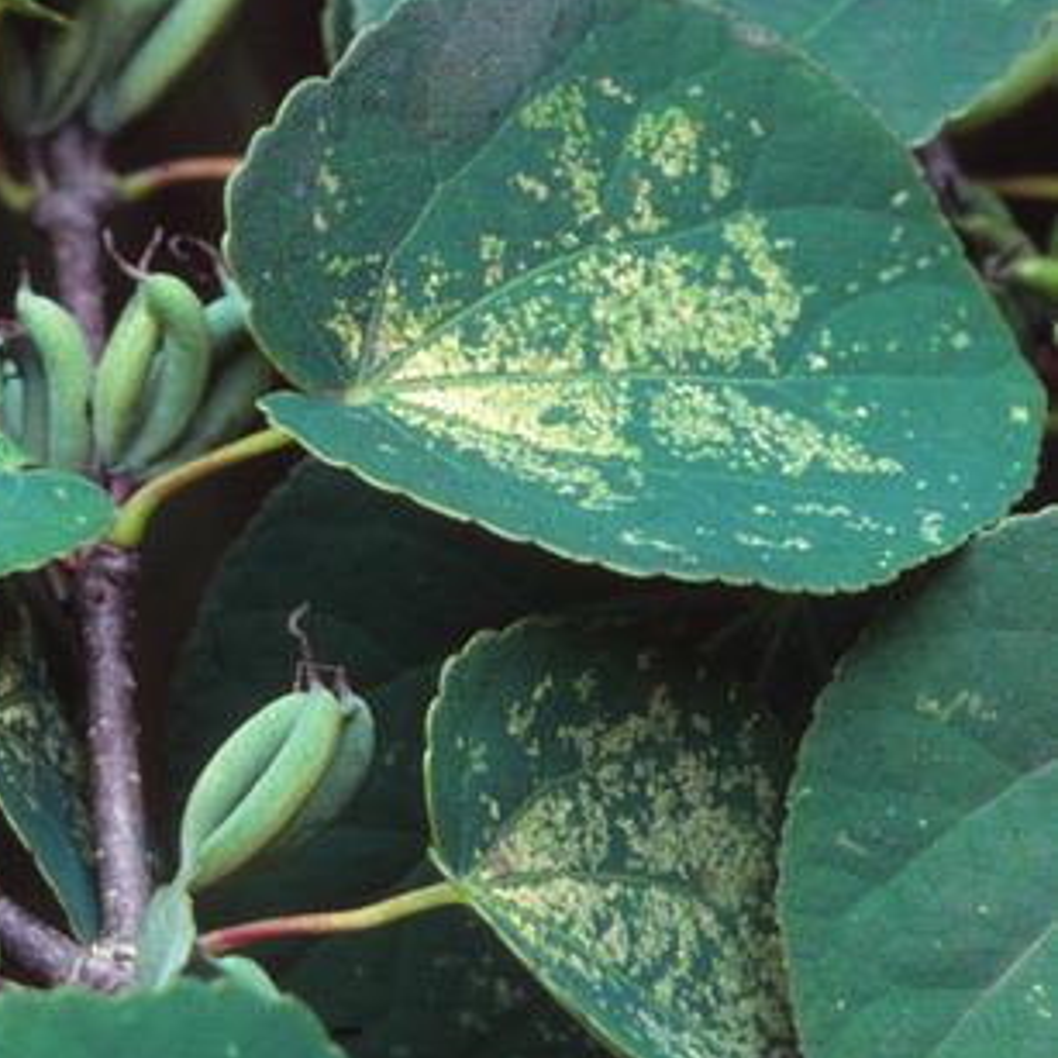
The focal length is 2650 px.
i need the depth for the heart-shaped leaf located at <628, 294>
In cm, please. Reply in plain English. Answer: In camera coordinates, the heart-shaped leaf located at <628, 294> has a depth of 20 centimeters.
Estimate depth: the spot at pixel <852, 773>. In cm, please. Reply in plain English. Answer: In camera coordinates, the spot at pixel <852, 773> has a depth of 19 centimeters.
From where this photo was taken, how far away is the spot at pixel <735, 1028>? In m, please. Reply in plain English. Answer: The estimated depth of the spot at pixel <735, 1028> from the camera is 0.19 meters.
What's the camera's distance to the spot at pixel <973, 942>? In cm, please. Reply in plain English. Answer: The camera is separated from the spot at pixel <973, 942> by 18 centimeters.
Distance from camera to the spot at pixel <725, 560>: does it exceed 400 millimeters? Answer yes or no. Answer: No.
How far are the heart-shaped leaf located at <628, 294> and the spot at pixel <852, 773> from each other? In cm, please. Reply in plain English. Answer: The real-world distance between the heart-shaped leaf located at <628, 294> and the spot at pixel <852, 773> is approximately 4 centimeters.
